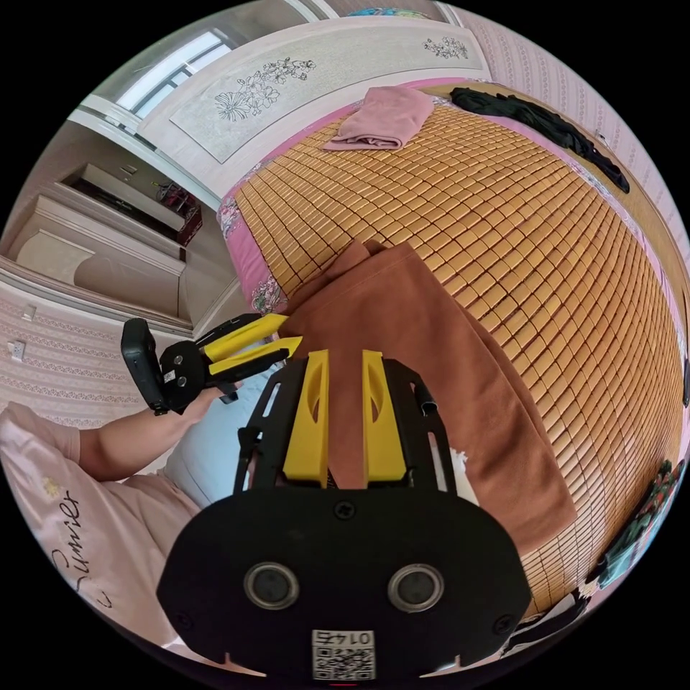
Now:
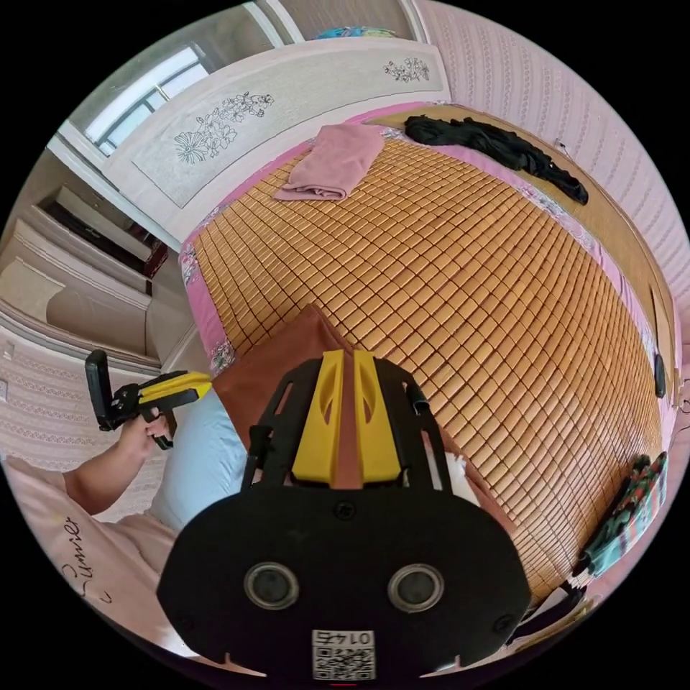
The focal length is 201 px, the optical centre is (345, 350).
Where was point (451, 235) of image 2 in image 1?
[512, 188]
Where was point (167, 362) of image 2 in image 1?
[199, 323]
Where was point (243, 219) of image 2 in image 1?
[289, 169]
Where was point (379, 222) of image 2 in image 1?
[439, 169]
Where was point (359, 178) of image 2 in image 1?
[412, 133]
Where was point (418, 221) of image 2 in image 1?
[479, 173]
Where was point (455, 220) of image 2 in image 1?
[514, 177]
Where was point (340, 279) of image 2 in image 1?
[402, 216]
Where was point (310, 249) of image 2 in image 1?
[366, 190]
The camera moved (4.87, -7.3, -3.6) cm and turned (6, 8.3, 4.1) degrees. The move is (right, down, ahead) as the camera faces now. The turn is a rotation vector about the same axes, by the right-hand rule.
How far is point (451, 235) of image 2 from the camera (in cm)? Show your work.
Match in image 1: (512, 188)
Lens distortion: too large to triangulate
Depth ≈ 33.9 cm
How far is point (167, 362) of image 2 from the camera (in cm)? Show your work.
Match in image 1: (199, 323)
Lens distortion: too large to triangulate
Depth ≈ 122.9 cm
